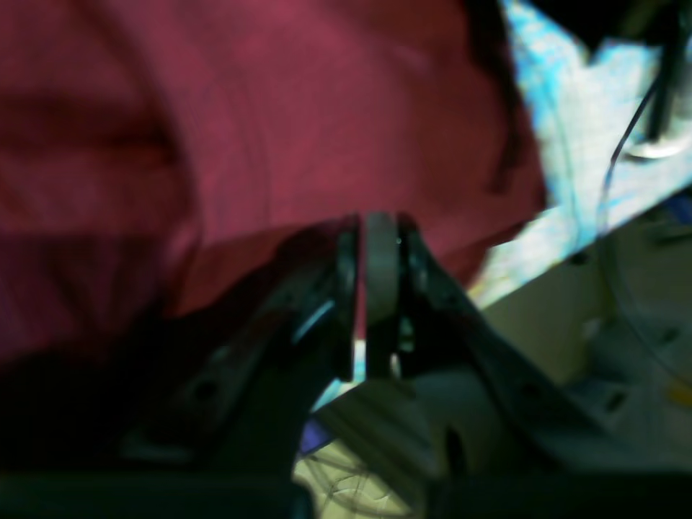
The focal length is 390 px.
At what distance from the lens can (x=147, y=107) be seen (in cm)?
13.1

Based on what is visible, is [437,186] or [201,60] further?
[437,186]

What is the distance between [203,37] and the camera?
13.7 centimetres

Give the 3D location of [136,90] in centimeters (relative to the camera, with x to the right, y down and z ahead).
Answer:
(-6.5, -5.3, 12.8)

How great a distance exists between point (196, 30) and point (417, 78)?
10.2 cm

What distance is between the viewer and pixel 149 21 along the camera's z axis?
12.8 cm

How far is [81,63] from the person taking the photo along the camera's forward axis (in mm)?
120

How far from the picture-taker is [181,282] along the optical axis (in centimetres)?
14.2

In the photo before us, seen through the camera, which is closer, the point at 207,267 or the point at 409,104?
the point at 207,267

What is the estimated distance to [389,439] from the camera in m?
0.262

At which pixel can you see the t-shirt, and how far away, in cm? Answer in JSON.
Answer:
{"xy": [125, 130], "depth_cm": 12.8}

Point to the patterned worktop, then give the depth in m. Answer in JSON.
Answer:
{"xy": [579, 136], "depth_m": 0.284}

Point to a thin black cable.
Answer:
(636, 117)

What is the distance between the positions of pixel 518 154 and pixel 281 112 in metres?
0.158

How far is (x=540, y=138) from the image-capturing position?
252 mm

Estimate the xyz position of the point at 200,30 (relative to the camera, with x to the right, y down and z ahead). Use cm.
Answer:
(-4.8, -7.7, 13.6)

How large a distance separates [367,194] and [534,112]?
0.145 m

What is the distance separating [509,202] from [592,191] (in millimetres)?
119

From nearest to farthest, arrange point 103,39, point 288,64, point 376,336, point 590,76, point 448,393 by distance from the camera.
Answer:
point 448,393
point 376,336
point 103,39
point 288,64
point 590,76

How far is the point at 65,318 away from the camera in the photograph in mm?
125
